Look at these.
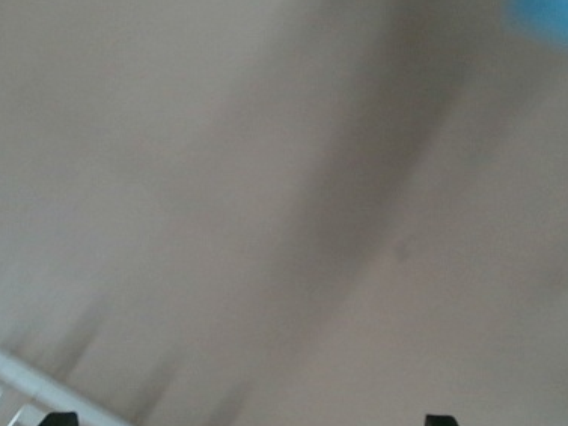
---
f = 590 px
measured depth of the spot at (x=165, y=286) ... 55.3 centimeters
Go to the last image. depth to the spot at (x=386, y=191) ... 56.5 centimeters
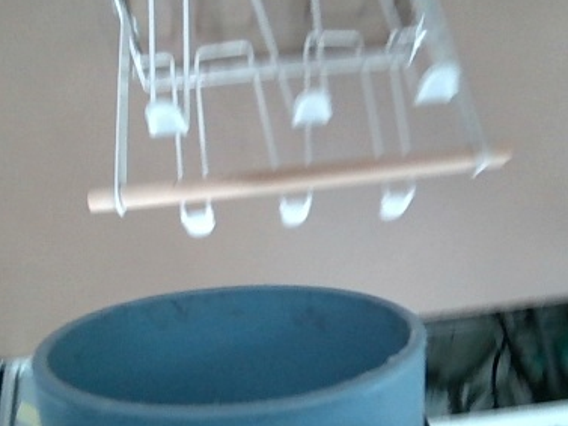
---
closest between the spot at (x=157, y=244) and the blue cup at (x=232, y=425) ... the blue cup at (x=232, y=425)
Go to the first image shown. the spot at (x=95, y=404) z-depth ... 56.1 centimeters
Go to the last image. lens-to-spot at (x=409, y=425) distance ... 10.8 centimeters
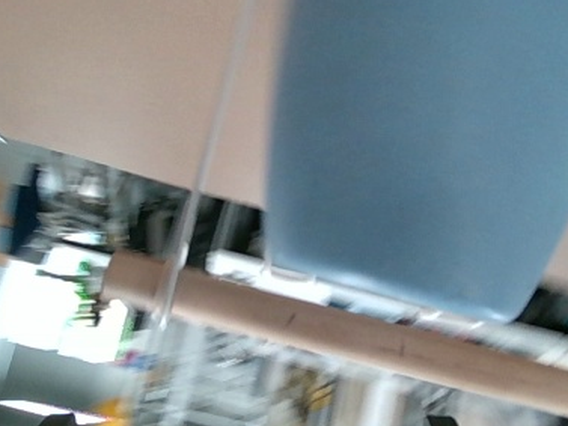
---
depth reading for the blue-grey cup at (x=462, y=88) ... 14.6 centimeters
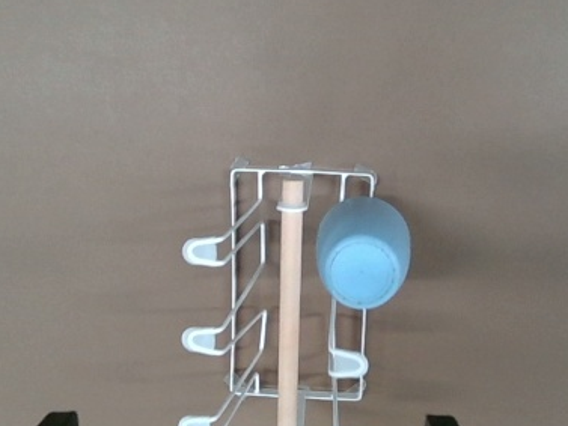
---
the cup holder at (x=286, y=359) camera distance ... 39.6 centimeters
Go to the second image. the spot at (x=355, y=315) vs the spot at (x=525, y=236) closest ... the spot at (x=355, y=315)
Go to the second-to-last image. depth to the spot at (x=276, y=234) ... 15.9 centimeters
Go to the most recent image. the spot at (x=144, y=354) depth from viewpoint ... 59.8 centimeters
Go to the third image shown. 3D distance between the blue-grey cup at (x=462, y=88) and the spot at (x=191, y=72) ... 34.1 centimeters
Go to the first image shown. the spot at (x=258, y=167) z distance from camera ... 54.7 centimeters
